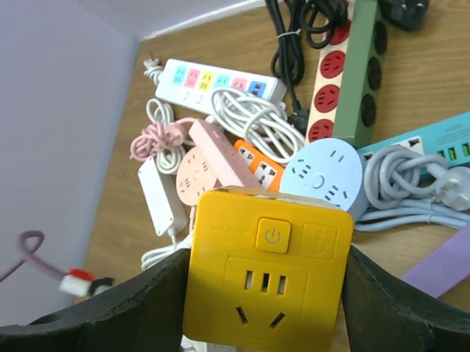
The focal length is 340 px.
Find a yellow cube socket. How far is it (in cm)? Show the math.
Pixel: (268, 272)
Edge pixels: (190, 260), (341, 282)
Apparent span = sqrt((341 - 190)**2 + (282 - 260)**2) = 153 px
Actual span ~ 5.7 cm
Depth = focal length * actual span / apparent span = 340 * 5.7 / 153 = 12.7 cm
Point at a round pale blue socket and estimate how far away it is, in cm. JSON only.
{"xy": [321, 177], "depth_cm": 35.3}
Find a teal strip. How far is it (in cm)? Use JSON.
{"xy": [441, 142], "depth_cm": 32.4}
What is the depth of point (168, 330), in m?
0.11
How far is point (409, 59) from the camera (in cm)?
39.2
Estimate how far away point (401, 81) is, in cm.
39.3
